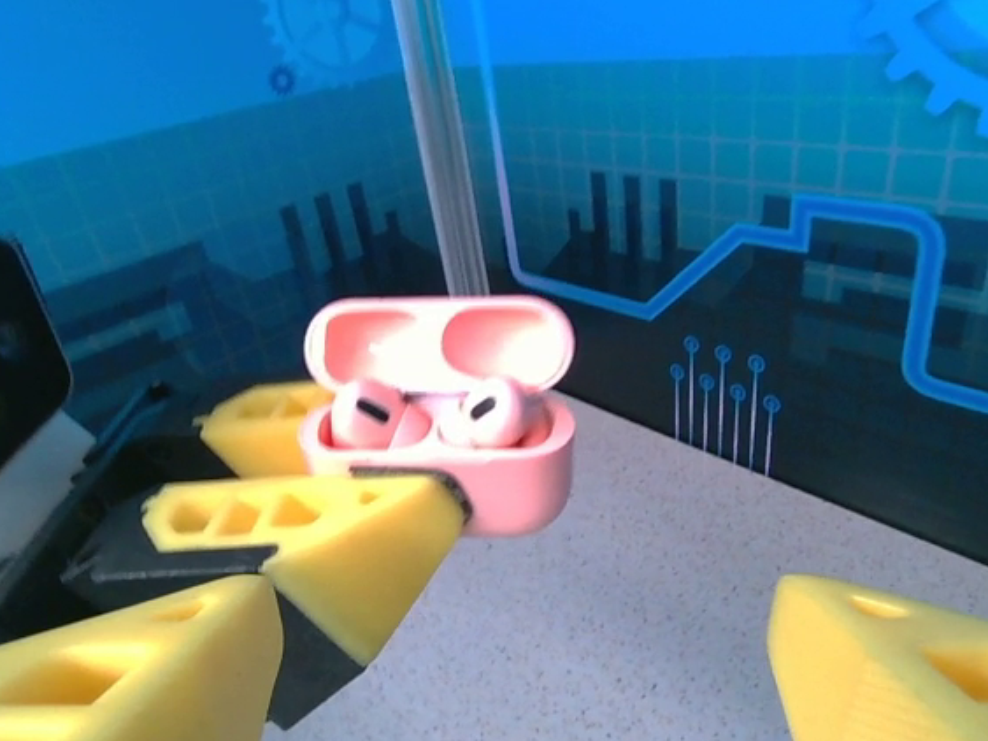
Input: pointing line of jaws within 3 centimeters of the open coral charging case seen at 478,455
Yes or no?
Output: Yes
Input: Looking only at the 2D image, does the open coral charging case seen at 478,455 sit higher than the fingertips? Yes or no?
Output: Yes
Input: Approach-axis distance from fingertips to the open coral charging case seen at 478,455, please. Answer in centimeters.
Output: ~5.0 centimeters
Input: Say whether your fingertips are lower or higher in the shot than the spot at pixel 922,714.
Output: Higher
